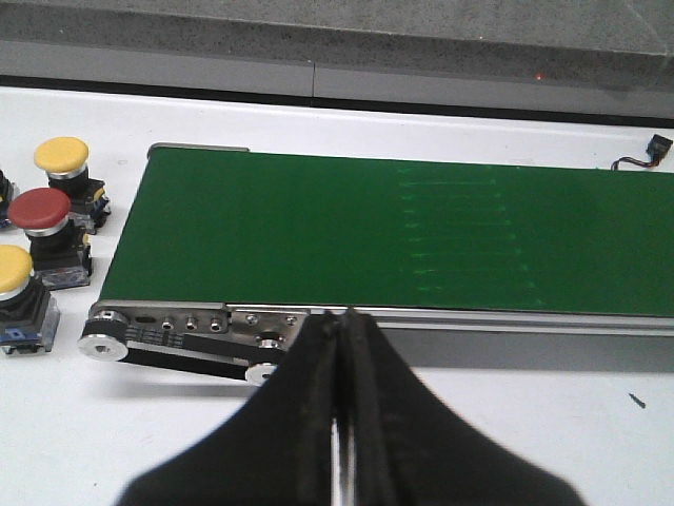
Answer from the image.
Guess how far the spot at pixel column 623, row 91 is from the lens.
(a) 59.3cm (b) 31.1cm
a
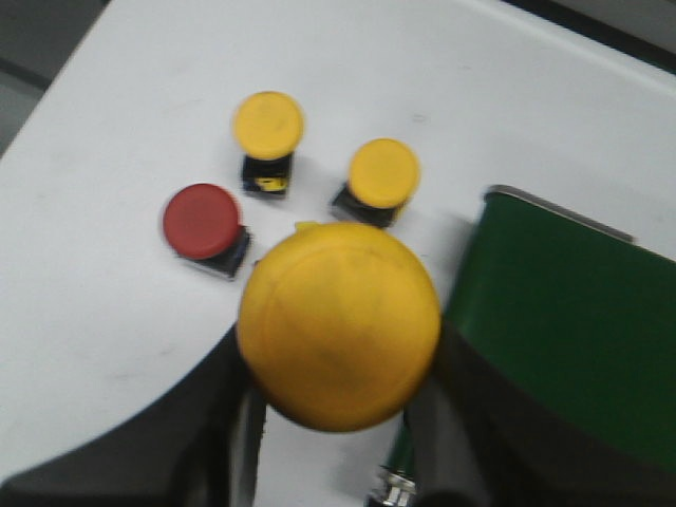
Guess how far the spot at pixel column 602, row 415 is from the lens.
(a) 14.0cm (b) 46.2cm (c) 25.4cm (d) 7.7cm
c
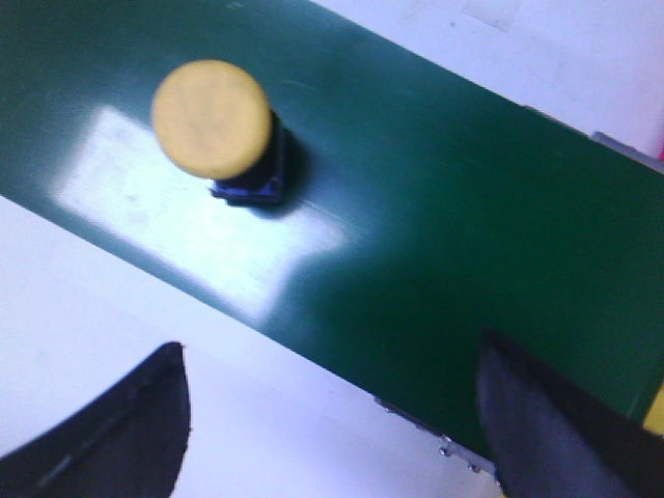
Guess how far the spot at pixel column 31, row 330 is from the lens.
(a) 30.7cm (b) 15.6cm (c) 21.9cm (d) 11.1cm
a
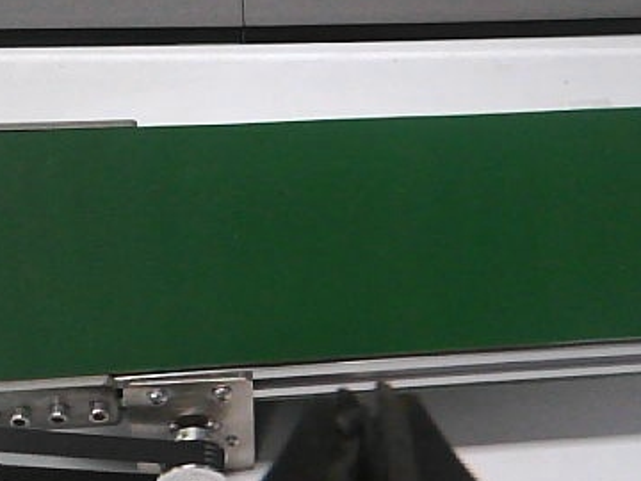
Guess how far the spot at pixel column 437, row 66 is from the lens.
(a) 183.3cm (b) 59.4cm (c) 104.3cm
b
